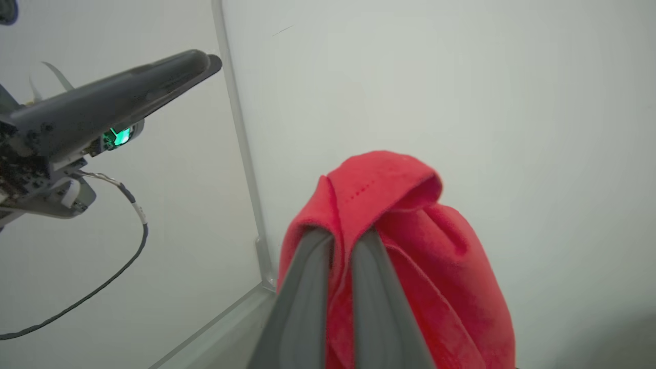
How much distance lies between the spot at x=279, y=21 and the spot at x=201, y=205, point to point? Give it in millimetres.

Close to 510mm.

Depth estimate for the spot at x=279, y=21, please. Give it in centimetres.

60.8cm from the camera.

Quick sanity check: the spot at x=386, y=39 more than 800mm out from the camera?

no

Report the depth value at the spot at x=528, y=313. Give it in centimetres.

Its depth is about 46.6cm.

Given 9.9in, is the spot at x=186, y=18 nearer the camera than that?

no

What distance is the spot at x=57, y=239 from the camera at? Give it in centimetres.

The spot at x=57, y=239 sits about 45.6cm away.

